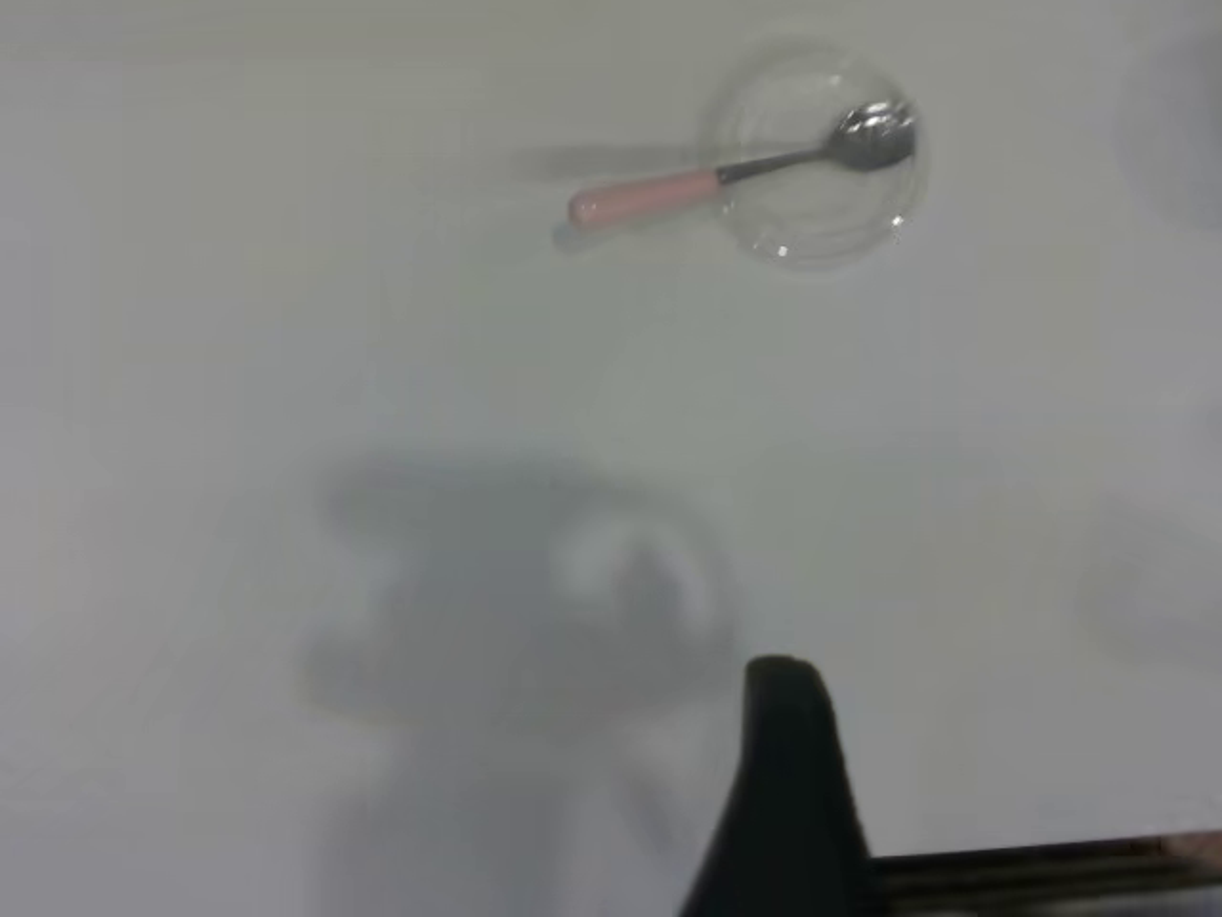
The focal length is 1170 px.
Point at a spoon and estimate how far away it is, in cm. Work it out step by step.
Position in the image: (871, 138)
Edges: (579, 227), (915, 124)
Size in pixels = √((915 - 579)² + (227 - 124)²) = 351 px
Actual size ≈ 14.3 cm
Distance = focal length · actual size / size in pixels = 1170 · 14.3 / 351 = 47.7 cm
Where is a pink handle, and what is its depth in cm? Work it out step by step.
Position in the image: (596, 209)
Edges: (570, 215), (716, 178)
Size in pixels = √((716 - 570)² + (215 - 178)²) = 151 px
Actual size ≈ 6.2 cm
Distance = focal length · actual size / size in pixels = 1170 · 6.2 / 151 = 48.0 cm
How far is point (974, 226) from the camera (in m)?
0.475
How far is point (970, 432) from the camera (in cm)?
47.0
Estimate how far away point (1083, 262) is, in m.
0.476
